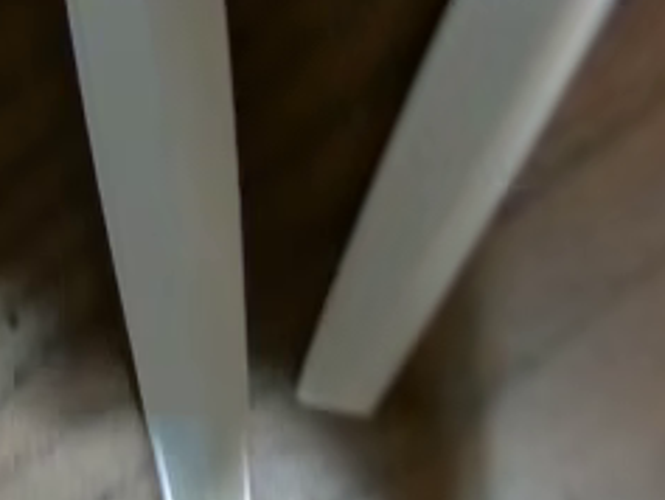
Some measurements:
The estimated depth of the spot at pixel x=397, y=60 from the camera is 7.8 centimetres.
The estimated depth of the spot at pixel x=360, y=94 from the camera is 7.8 centimetres.
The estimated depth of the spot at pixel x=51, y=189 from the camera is 7.4 centimetres.
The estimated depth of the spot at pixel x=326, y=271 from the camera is 8.4 centimetres.
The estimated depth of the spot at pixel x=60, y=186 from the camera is 7.4 centimetres.
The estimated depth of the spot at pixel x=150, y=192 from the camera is 7.6 centimetres.
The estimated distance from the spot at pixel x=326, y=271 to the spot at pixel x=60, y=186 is 2.5 centimetres.
